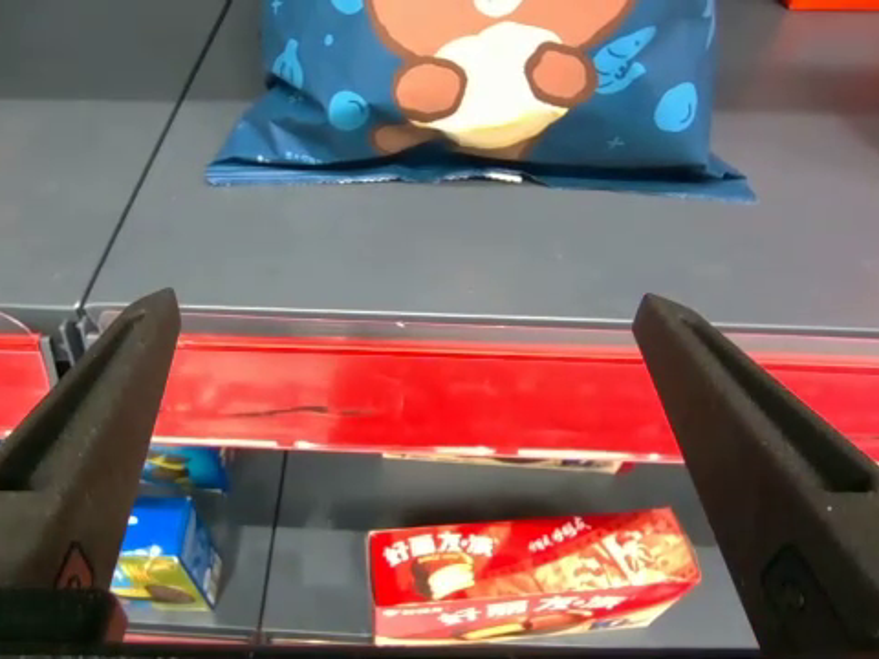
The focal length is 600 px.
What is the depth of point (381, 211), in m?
0.234
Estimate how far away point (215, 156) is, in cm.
26.1
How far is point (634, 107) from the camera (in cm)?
20.8
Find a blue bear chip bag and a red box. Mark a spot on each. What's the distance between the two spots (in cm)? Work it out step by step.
Blue bear chip bag: at (548, 92), depth ≈ 20.5 cm
Red box: at (568, 575), depth ≈ 44.6 cm
Offset across the image ≈ 28.1 cm
Depth offset = 44.6 - 20.5 = 24.1 cm
Straight-line distance = √(offset across the image² + depth offset²) = √(28.1² + 24.1²) = 37.0 cm
